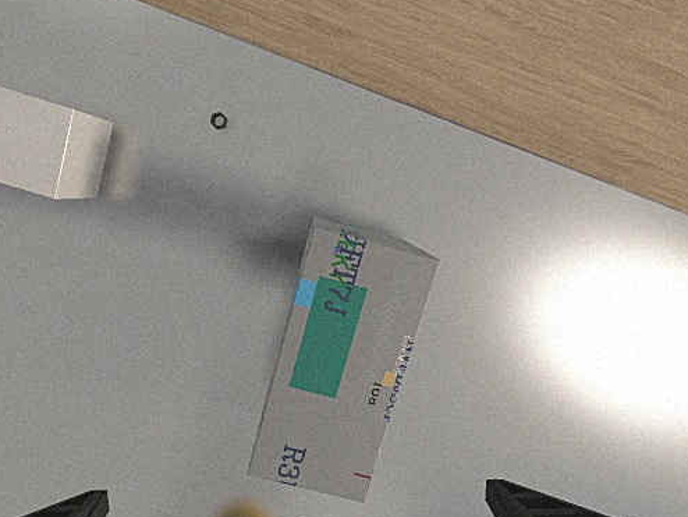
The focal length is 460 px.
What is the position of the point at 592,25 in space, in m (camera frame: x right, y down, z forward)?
(0.589, -0.552, 1.141)

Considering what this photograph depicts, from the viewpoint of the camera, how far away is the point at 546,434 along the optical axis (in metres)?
0.344

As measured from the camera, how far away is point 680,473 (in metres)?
0.356

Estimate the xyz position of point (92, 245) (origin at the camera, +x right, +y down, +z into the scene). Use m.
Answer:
(-0.172, -0.008, 0.304)

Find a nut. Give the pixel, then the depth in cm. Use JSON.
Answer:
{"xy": [213, 119], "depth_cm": 29.4}

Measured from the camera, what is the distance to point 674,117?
1185 millimetres

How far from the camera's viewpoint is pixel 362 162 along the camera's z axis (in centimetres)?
30.8

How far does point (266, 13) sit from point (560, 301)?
1028 mm

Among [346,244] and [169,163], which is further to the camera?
[169,163]

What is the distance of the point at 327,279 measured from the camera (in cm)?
22.4

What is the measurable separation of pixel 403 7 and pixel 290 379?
3.625 ft

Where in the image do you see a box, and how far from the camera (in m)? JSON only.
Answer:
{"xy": [341, 358], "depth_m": 0.230}

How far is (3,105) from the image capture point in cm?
24.1

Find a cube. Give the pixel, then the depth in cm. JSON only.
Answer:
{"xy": [38, 145], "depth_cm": 24.5}

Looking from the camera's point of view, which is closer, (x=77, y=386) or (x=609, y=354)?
(x=77, y=386)

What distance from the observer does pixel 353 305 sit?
8.91 inches

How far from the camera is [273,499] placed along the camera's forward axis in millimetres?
339

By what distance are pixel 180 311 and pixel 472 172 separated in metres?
0.221

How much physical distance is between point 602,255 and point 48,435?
41.6cm
